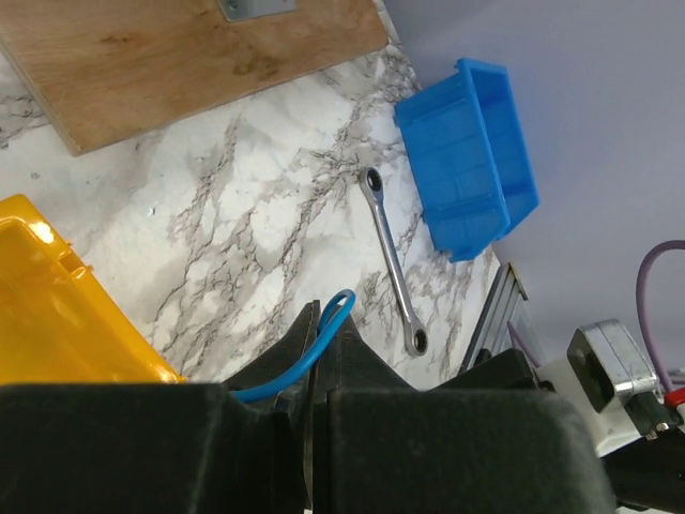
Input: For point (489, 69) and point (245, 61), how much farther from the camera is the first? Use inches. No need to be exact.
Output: 7 inches
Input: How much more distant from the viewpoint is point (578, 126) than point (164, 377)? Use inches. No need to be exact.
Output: 15 inches
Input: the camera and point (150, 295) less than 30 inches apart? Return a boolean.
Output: true
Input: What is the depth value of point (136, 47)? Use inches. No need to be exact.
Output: 12 inches
